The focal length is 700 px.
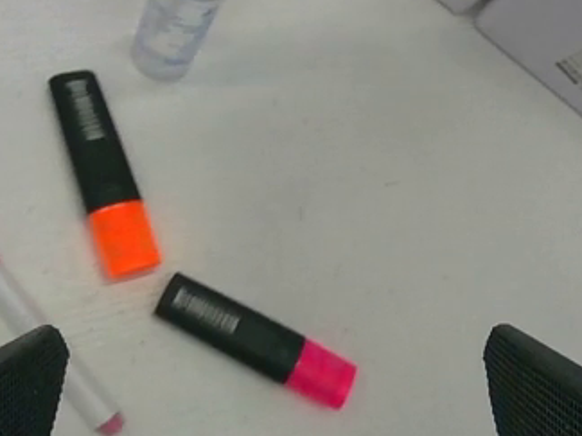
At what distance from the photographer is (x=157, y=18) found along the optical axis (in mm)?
333

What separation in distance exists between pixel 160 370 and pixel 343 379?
0.091 meters

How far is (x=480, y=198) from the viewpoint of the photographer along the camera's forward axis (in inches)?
17.15

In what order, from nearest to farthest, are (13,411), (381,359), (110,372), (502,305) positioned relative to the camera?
(13,411)
(110,372)
(381,359)
(502,305)

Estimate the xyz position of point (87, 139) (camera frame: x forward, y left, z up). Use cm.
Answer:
(34.1, 9.8, 3.7)

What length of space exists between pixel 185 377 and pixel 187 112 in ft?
0.462

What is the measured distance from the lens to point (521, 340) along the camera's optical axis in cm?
13.2

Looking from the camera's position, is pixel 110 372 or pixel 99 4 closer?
pixel 110 372

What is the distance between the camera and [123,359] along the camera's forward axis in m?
0.327

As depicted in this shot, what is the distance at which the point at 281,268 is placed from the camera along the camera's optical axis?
0.372 m

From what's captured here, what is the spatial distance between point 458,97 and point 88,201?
0.246 metres

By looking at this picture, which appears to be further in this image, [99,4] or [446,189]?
[446,189]

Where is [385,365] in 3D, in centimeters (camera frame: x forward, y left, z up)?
(37.6, -5.1, -8.0)

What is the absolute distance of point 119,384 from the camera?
1.060 ft

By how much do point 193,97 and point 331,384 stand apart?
16.9cm

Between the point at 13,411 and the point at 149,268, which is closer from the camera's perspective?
the point at 13,411

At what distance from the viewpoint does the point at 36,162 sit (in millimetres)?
342

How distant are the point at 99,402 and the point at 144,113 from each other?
150 mm

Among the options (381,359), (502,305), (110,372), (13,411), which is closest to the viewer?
(13,411)

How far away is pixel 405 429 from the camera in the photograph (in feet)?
1.209

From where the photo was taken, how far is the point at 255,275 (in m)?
0.365

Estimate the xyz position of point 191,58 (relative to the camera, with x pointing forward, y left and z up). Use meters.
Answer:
(0.365, 0.051, 0.081)

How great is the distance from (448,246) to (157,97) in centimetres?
18.7
